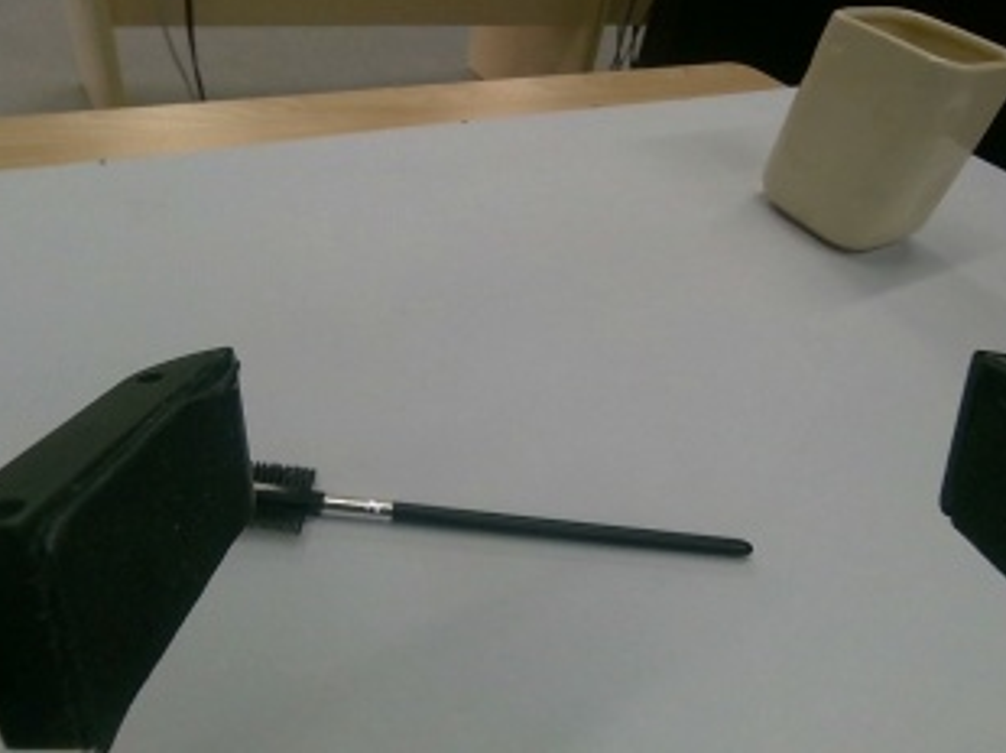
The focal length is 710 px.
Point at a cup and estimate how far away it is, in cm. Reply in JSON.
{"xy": [907, 86], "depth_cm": 33.9}
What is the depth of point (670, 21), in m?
1.554
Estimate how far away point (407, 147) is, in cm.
39.6
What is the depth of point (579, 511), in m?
0.230
